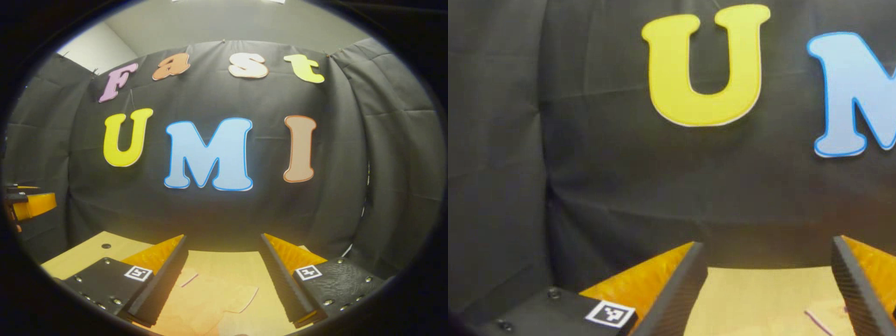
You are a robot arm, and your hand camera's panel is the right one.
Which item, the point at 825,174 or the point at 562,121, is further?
the point at 562,121

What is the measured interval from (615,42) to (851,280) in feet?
2.992

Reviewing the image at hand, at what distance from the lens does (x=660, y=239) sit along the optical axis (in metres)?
0.852

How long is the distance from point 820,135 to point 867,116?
0.132 m

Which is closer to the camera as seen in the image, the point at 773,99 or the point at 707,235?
the point at 773,99

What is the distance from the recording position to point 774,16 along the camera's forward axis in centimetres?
60.8

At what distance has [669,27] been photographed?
72.1 centimetres

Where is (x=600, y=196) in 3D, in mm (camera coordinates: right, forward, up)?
(-245, 907, -111)

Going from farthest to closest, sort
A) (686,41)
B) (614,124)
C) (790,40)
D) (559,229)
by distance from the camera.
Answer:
(559,229) > (614,124) > (686,41) > (790,40)

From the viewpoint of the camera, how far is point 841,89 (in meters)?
0.543

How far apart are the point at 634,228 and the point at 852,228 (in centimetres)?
64.9

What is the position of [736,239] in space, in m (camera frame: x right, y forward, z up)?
(0.169, 0.751, -0.236)

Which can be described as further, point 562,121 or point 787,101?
point 562,121

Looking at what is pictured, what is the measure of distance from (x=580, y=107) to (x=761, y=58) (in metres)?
0.600

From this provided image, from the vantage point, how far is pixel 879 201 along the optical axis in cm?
56.7

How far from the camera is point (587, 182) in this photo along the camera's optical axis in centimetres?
91.6

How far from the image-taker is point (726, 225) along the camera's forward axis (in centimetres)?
75.1

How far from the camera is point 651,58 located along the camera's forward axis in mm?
753

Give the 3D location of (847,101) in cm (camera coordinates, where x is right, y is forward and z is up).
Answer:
(41.6, 54.3, 17.5)

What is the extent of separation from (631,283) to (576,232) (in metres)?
0.975

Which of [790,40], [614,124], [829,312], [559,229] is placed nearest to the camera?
[829,312]

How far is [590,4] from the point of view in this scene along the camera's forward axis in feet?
2.768

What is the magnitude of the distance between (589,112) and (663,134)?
0.284 meters
